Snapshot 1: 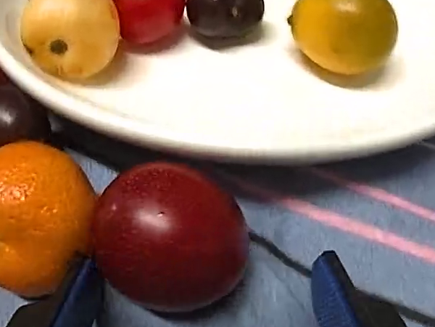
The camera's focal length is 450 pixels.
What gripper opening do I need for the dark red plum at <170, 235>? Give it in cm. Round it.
4cm
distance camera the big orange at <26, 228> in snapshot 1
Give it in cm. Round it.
11cm
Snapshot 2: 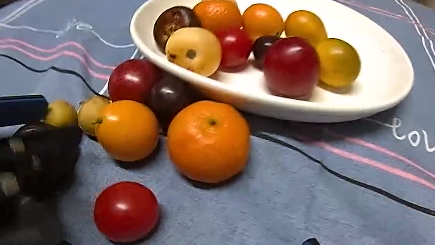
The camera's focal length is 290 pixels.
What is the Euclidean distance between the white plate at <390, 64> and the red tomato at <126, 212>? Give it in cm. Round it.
25cm
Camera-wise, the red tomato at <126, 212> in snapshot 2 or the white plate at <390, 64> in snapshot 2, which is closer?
the red tomato
